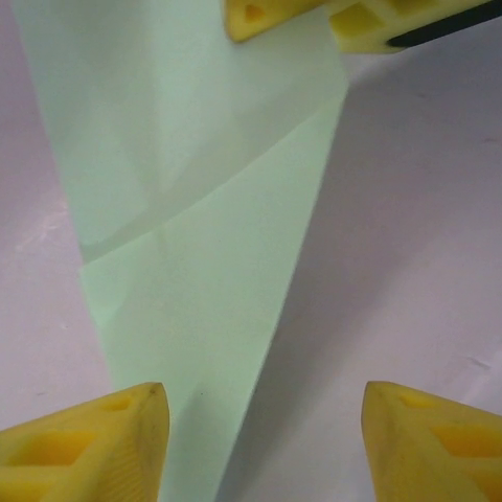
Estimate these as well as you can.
**Question:** For a straight-on approach to the paper at (190, 136), what lateral and vertical repositioning does the gripper need first, in cm? Number only. Use signs: + is right and up.
**Answer:** -2.4, +4.7

**Question:** Along the gripper's pointing direction, would the paper at (190, 136) lie beyond a 10 centimeters advance? True or false?
**Answer:** false

